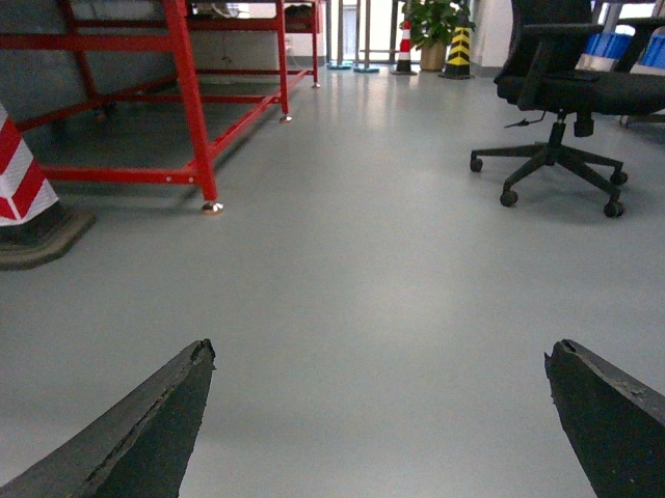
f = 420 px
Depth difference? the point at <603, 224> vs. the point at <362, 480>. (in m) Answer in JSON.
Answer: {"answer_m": 0.79}
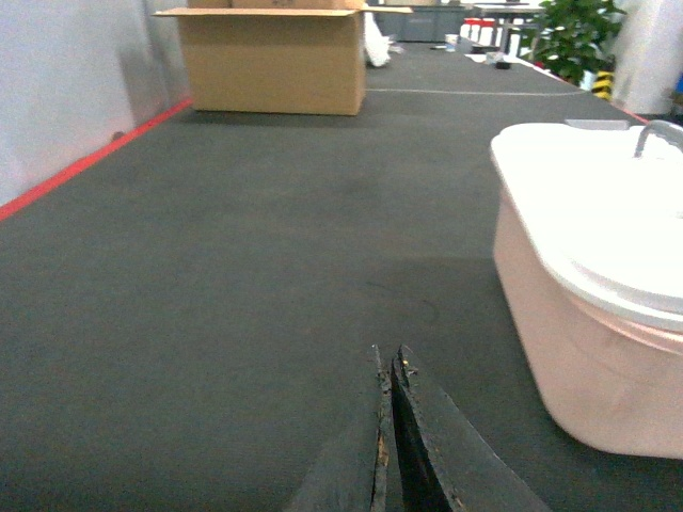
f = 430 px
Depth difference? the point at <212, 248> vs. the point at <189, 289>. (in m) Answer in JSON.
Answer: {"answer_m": 0.08}
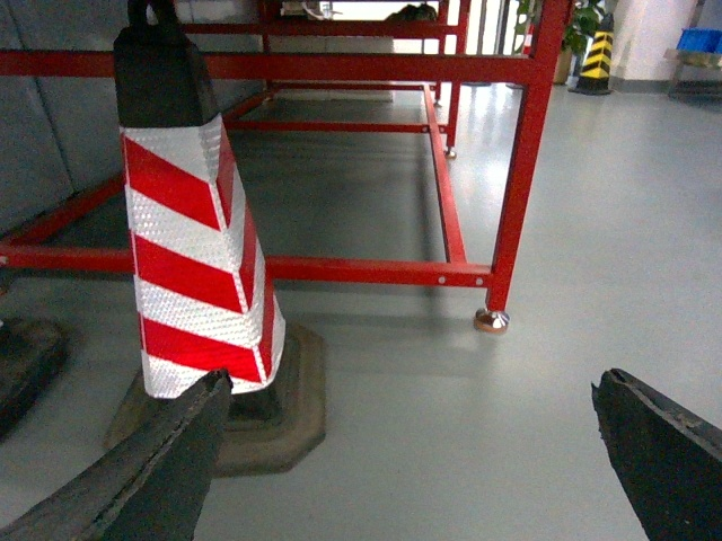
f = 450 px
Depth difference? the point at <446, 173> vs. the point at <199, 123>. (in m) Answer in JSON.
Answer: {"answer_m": 0.99}
